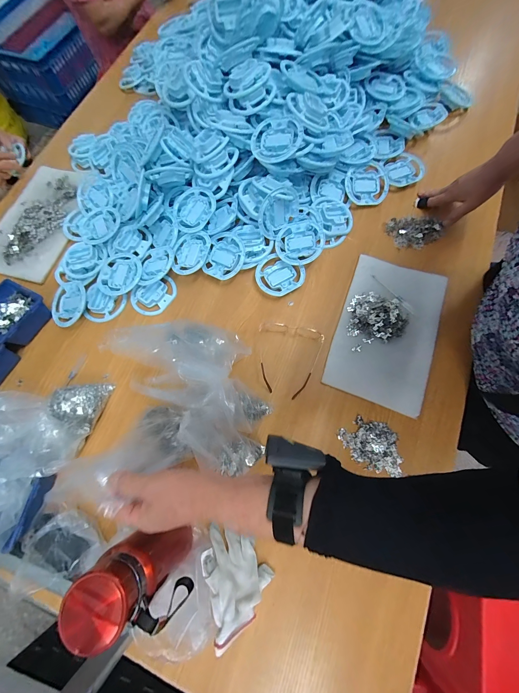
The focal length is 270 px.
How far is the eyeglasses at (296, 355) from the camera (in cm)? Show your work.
Endpoints: (291, 325), (291, 400)
Physical size ≈ 14.9 cm
Apparent size = 400 − 325 = 75 px
Depth = focal length × physical size / apparent size = 270 × 14.9 / 75 = 53.6 cm
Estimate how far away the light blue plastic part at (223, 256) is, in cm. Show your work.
Endpoints: (234, 235), (217, 279)
Physical size ≈ 10.5 cm
Apparent size = √((234 − 217)² + (279 − 235)²) = 47 px
Depth = focal length × physical size / apparent size = 270 × 10.5 / 47 = 60.3 cm
